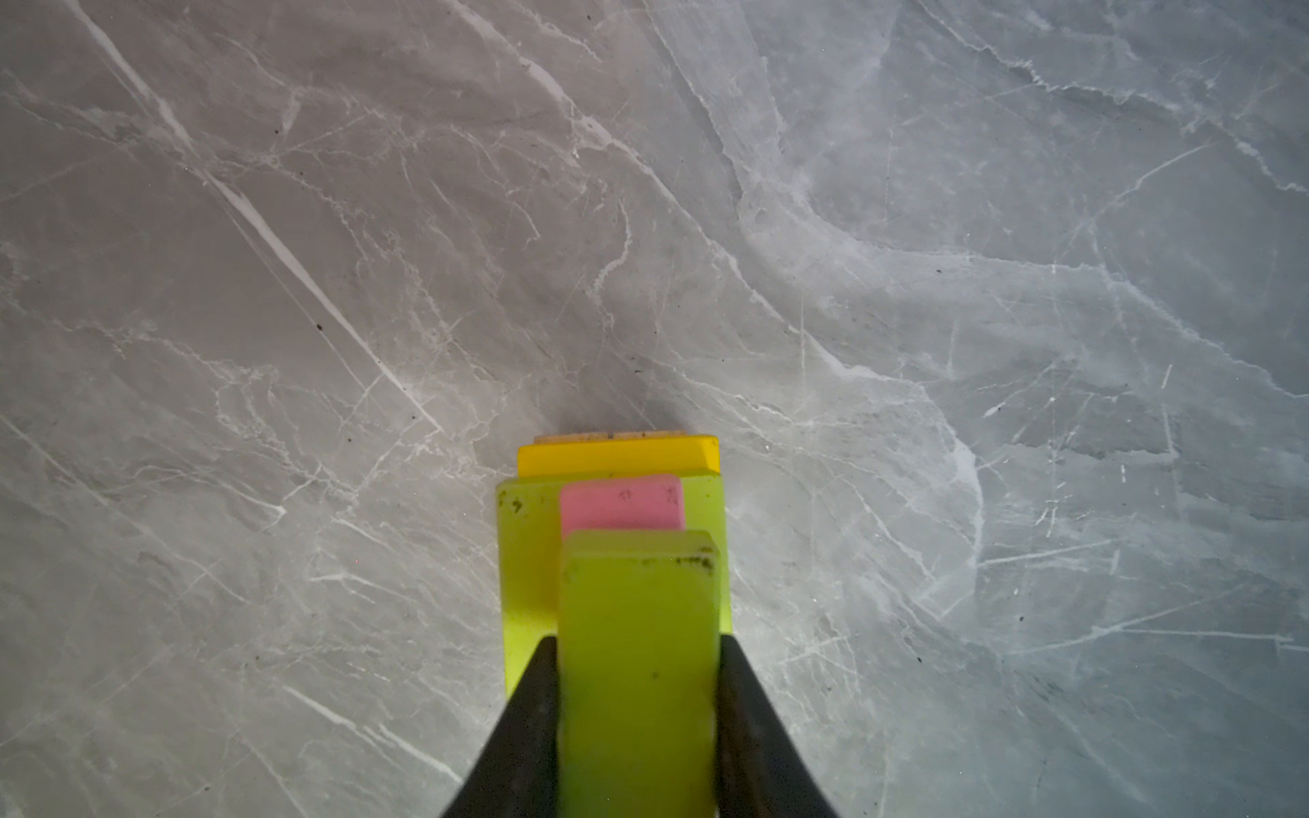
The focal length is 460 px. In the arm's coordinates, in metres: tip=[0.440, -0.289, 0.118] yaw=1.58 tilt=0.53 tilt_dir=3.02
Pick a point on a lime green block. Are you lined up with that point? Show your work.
Lime green block: at (638, 581)
Spot straight below the gripper: (634, 666)
Gap right in the image ≈ 0.000 m
Gap up in the image ≈ 0.019 m
Image right, in the arm's axes = (cos(yaw), sin(yaw)) = (cos(1.58), sin(1.58)) = (-0.009, 1.000)
Image up, in the arm's axes = (-sin(yaw), cos(yaw)) = (-1.000, -0.009)
Move = gap right × image right + gap up × image up = 0.000 × (-0.009, 1.000) + 0.019 × (-1.000, -0.009) = (-0.019, 0.000) m
Goal = tip + move = (0.440, -0.289) + (-0.019, 0.000) = (0.421, -0.289) m
Length of the move = √((-0.019)² + 0.000²) = 0.019 m
Lined up (within 0.02 m)? 0.019 < 0.02, so yes
